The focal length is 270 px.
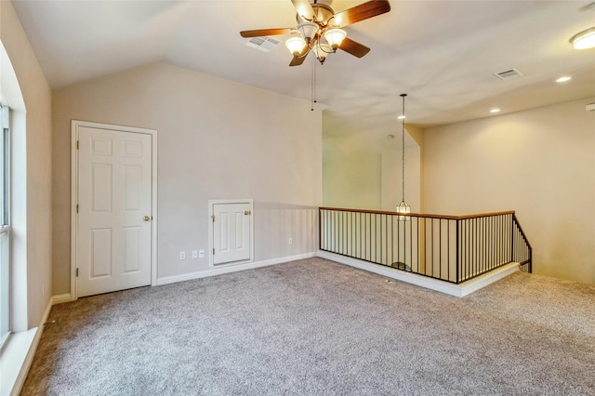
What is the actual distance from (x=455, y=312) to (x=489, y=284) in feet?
4.36

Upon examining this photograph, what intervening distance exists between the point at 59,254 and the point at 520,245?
7374 millimetres

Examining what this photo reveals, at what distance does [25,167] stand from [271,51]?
8.82ft

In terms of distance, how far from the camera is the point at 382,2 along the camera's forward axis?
186 centimetres

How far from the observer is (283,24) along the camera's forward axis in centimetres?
278

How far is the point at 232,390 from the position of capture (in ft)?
5.79

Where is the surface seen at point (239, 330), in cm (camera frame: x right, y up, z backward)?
(-54, -123, -253)

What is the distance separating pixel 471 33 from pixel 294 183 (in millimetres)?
3248

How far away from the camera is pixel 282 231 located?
4.88 meters

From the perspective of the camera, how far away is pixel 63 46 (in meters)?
2.44

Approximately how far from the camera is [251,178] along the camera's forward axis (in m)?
4.52

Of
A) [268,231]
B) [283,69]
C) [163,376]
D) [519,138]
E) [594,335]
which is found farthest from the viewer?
[519,138]

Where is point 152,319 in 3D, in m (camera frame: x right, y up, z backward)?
(-1.47, -1.23, -2.76)

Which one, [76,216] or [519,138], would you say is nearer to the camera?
[76,216]

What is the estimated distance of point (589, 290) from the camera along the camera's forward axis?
3.62m

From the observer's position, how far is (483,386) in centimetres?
181

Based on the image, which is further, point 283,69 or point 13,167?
point 283,69

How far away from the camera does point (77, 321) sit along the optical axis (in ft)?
8.88

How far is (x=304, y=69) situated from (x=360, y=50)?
1392mm

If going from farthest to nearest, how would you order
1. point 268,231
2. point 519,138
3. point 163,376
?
point 519,138
point 268,231
point 163,376

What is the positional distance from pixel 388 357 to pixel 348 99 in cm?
419

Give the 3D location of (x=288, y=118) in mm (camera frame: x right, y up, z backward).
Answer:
(-161, 1448, -4953)

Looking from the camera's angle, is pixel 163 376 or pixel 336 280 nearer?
pixel 163 376
